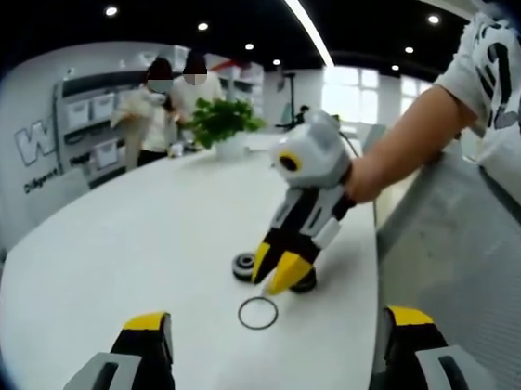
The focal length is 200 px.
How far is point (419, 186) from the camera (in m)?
0.26
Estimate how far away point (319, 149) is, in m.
0.18
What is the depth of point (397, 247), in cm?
29.0
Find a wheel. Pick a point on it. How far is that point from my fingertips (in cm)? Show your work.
Where the fingertips would meet: pixel (280, 315), depth ≈ 11.6 cm
Wheel: pixel (243, 264), depth ≈ 24.8 cm
Forward = object depth - fingertip depth = 24.8 - 11.6 = 13.2 cm
Right of the fingertips ≈ -4.4 cm
Down from the fingertips ≈ -0.6 cm
Straight-line distance = √(forward² + right² + down²) = √(13.2² + (-4.4)² + (-0.6)²) = 13.9 cm
